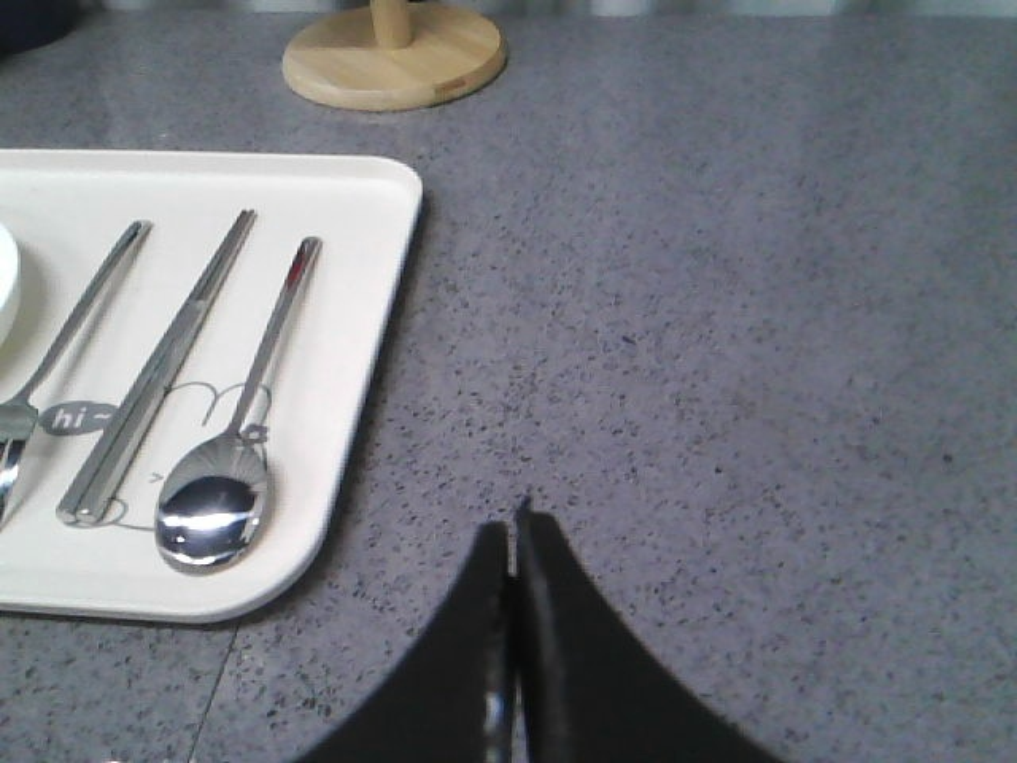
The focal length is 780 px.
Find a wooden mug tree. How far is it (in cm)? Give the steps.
Pixel: (390, 54)
Edges: (285, 55), (504, 55)
Apparent size = 504 − 285 = 219 px
True size ≈ 14.6 cm
Distance = focal length × true size ÷ apparent size = 780 × 14.6 ÷ 219 = 52.0 cm
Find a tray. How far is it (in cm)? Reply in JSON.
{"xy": [69, 202], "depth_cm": 41.8}
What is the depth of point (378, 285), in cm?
36.3
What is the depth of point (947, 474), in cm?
28.0
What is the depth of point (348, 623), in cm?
24.6
